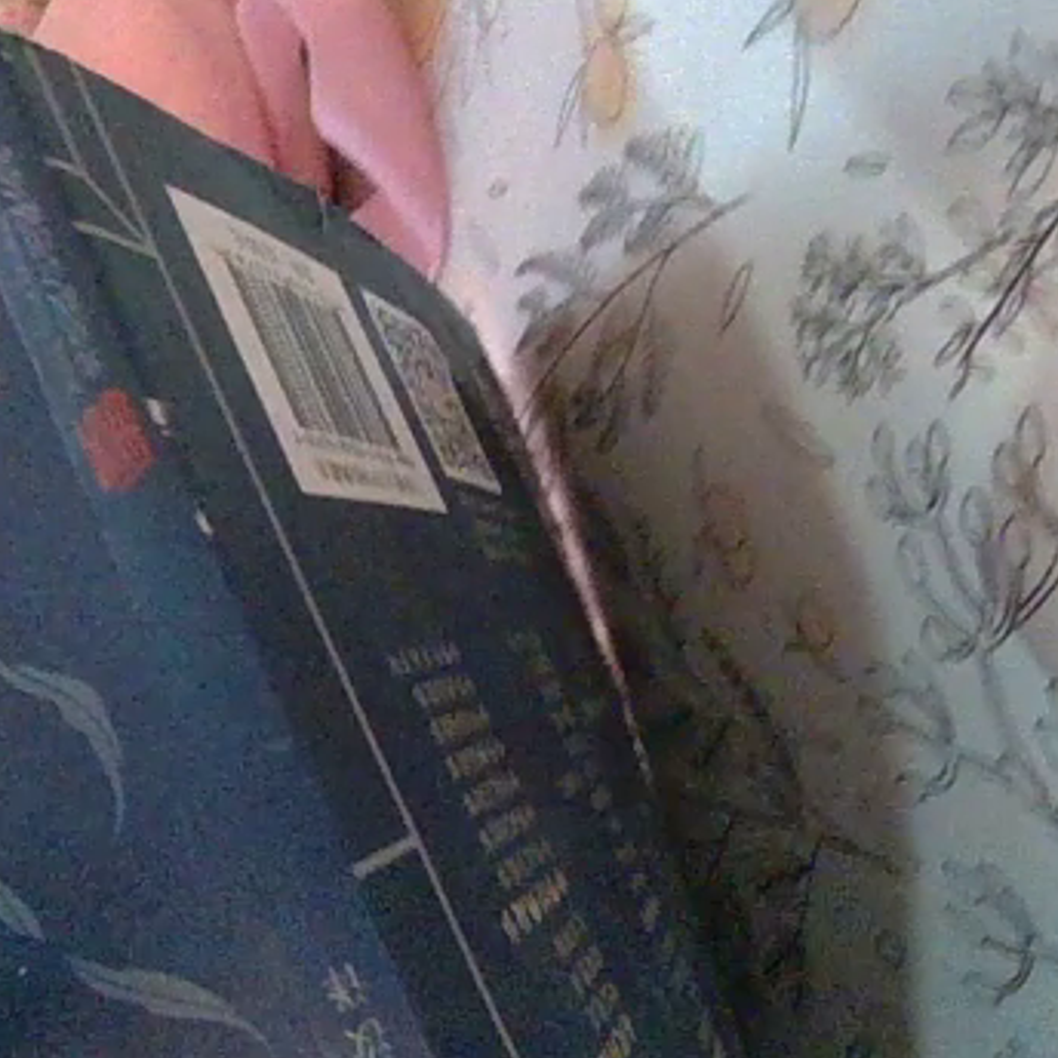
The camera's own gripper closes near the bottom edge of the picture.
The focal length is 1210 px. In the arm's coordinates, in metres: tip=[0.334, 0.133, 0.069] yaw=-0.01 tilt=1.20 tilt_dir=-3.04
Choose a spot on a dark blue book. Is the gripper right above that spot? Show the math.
Dark blue book: pixel (41, 595)
Spot straight below the gripper: (513, 1022)
Offset right in the picture ~ -0.027 m
Offset up in the picture ~ 0.030 m
Picture right, in the arm's axes = (cos(yaw), sin(yaw)) = (cos(-0.01), sin(-0.01)) = (1.000, -0.010)
Picture up, in the arm's axes = (-sin(yaw), cos(yaw)) = (0.010, 1.000)
Move = offset right * picture right + offset up * picture up = -0.027 * (1.000, -0.010) + 0.030 * (0.010, 1.000) = (-0.027, 0.030) m
Target = tip + move = (0.334, 0.133) + (-0.027, 0.030) = (0.307, 0.163) m
Distance to move = sqrt((-0.027)**2 + 0.030**2) = 0.040 m
Lined up (within 0.02 m)? 0.040 >= 0.02, so no
